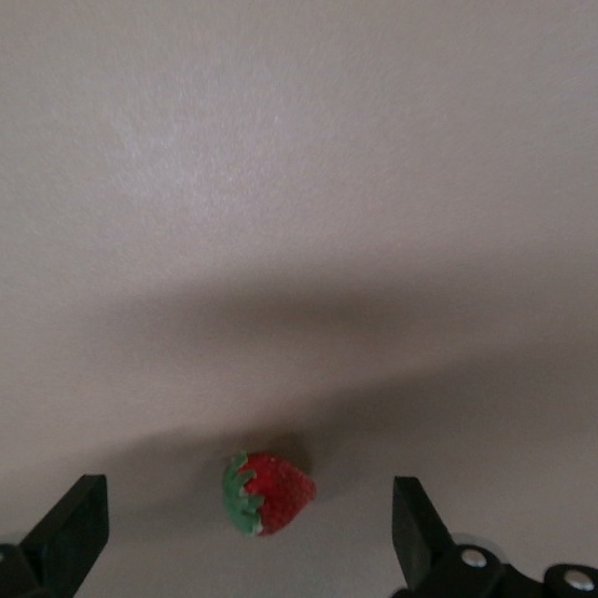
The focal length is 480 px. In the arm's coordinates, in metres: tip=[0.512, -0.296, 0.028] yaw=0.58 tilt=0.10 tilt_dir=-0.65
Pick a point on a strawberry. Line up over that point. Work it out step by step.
Strawberry: at (265, 491)
Going straight down, the gripper lands at: (252, 458)
Error right in the picture ≈ 0.004 m
Error up in the picture ≈ -0.009 m
Picture right, in the arm's axes = (cos(yaw), sin(yaw)) = (cos(0.58), sin(0.58)) = (0.836, 0.548)
Picture up, in the arm's axes = (-sin(yaw), cos(yaw)) = (-0.548, 0.836)
Move = error right × picture right + error up × picture up = 0.004 × (0.836, 0.548) + (-0.009) × (-0.548, 0.836) = (0.008, -0.005) m
Target = tip + move = (0.512, -0.296) + (0.008, -0.005) = (0.520, -0.301) m
Length of the move = √(0.008² + (-0.005)²) = 0.009 m
Lined up before moving (within 0.02 m)? 0.009 < 0.02, so yes
